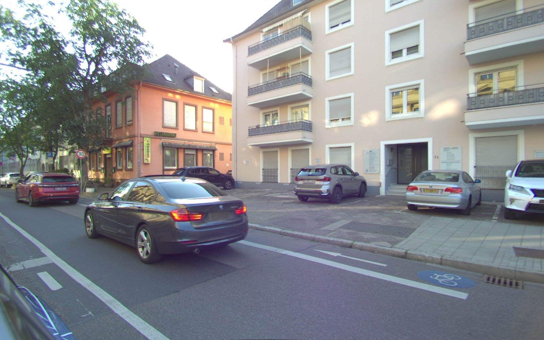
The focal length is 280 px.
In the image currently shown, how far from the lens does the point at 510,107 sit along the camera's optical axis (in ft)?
33.3

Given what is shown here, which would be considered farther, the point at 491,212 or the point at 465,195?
the point at 491,212

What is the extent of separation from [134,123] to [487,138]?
22.4 metres

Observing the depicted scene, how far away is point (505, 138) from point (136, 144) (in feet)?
74.4

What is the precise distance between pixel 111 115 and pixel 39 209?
50.3ft

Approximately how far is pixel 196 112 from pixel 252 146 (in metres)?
9.11

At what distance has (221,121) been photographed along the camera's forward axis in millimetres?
28953

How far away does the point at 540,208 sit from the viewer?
687 centimetres

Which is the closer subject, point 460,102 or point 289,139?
point 460,102

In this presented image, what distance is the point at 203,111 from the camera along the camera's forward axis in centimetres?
2726

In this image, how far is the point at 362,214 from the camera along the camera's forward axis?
9057 millimetres

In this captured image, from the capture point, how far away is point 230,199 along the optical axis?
15.9 feet

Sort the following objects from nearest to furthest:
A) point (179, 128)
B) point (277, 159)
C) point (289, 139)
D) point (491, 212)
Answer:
point (491, 212) → point (289, 139) → point (277, 159) → point (179, 128)

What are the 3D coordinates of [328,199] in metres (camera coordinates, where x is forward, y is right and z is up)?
(11.82, 2.53, -1.23)

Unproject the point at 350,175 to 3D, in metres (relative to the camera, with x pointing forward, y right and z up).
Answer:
(12.59, 3.67, -0.30)

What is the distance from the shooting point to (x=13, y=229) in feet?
24.7

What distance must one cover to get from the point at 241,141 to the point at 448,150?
13.2m

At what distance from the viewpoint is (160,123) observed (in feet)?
78.0

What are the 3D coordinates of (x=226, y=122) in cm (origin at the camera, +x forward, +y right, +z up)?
(2939, -426, 470)

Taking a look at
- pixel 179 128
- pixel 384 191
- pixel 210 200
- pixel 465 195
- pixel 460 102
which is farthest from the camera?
pixel 179 128

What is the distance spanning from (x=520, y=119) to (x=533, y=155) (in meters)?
1.65

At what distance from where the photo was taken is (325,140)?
647 inches
